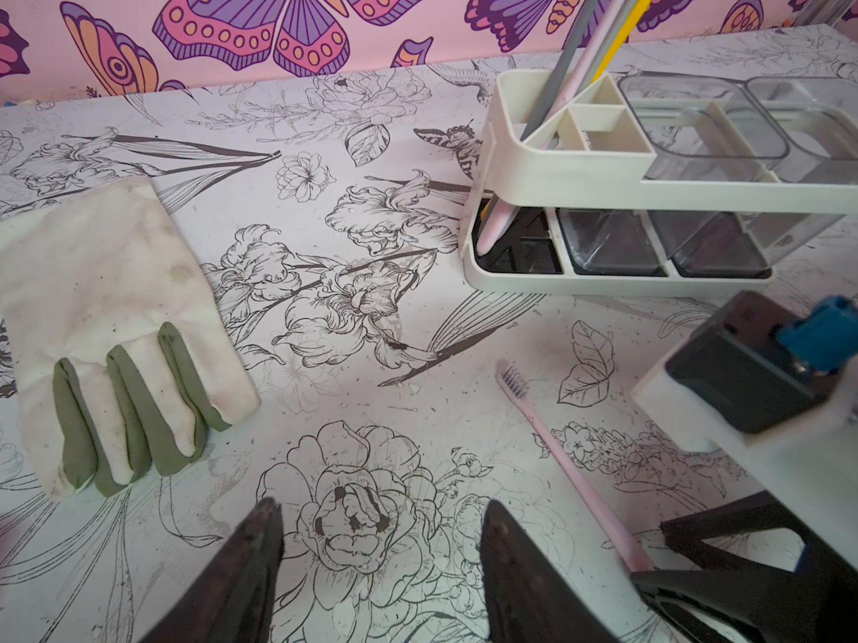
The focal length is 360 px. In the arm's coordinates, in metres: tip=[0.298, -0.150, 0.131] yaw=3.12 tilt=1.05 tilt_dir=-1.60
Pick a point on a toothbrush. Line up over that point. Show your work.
Toothbrush: pixel (512, 382)
Spot straight below the gripper: (377, 545)
Offset right in the picture ≈ 0.089 m
Offset up in the picture ≈ 0.088 m
Picture right, in the arm's axes = (cos(yaw), sin(yaw)) = (cos(3.12), sin(3.12)) = (-1.000, 0.022)
Picture up, in the arm's axes = (-sin(yaw), cos(yaw)) = (-0.022, -1.000)
Move = offset right × picture right + offset up × picture up = 0.089 × (-1.000, 0.022) + 0.088 × (-0.022, -1.000) = (-0.091, -0.086) m
New position = tip + move = (0.298, -0.150) + (-0.091, -0.086) = (0.207, -0.236) m
Distance to move = √((-0.091)² + (-0.086)²) = 0.125 m
Already lined up (within 0.02 m)? 0.125 ≥ 0.02, so no
